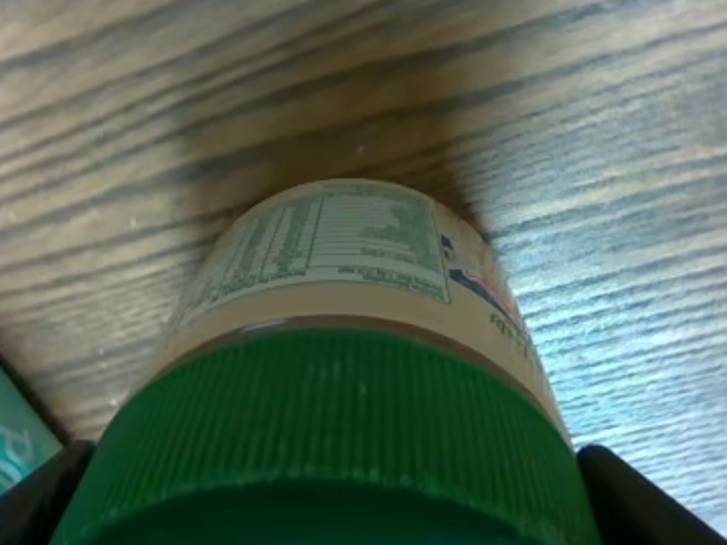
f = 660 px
Prompt: Estimate the sideways and vertical offset of the green-lidded jar at (333,464) from the gripper's line of sight. I need it in millimetres. Reply in plain English.
Response: About 2 mm to the left and 28 mm up.

